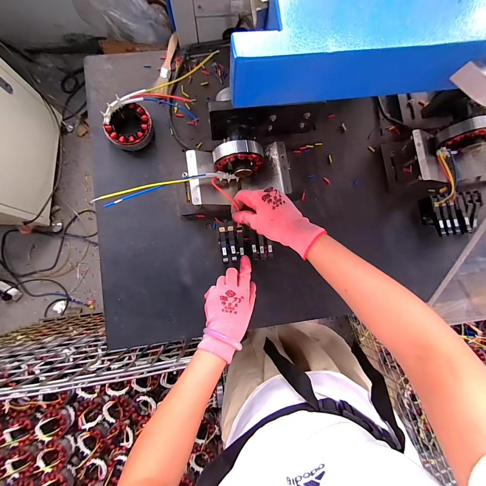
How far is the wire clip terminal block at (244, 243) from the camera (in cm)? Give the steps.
Edge pixels: (217, 242), (272, 242)
Actual span ≈ 10.4 cm
Span in pixels = 272 - 217 = 55 px
Focal length ≈ 260 px
Depth = focal length * actual span / span in pixels = 260 * 10.4 / 55 = 49.2 cm
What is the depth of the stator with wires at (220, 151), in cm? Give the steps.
Edge pixels: (106, 207), (260, 145)
Actual span ≈ 27.3 cm
Span in pixels = sqrt((260 - 106)^2 + (207 - 145)^2) = 166 px
Depth = focal length * actual span / span in pixels = 260 * 27.3 / 166 = 42.8 cm
